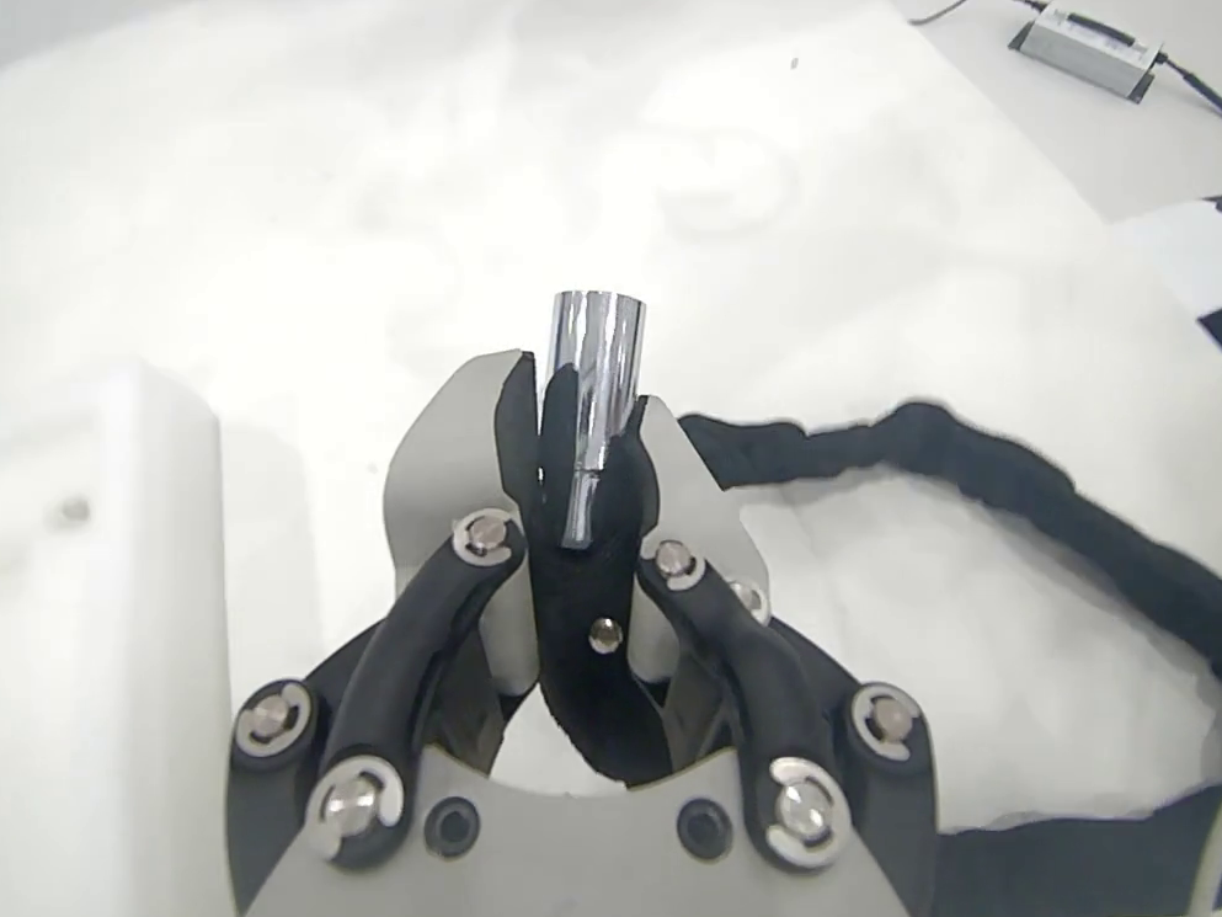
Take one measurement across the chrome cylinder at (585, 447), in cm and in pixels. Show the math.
Actual size ≈ 5.4 cm
Opposite edges: (576, 547), (601, 291)
Apparent size = sqrt((601 - 576)^2 + (547 - 291)^2) = 257 px
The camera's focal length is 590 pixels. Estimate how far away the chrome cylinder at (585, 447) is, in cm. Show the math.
Depth = focal length * actual size / apparent size = 590 * 5.4 / 257 = 12.4 cm
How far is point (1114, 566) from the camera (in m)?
0.174
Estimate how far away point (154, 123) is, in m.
0.344
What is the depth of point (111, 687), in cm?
15.8
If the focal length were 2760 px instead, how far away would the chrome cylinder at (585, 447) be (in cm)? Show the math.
Depth = focal length * actual size / apparent size = 2760 * 5.4 / 257 = 58.0 cm
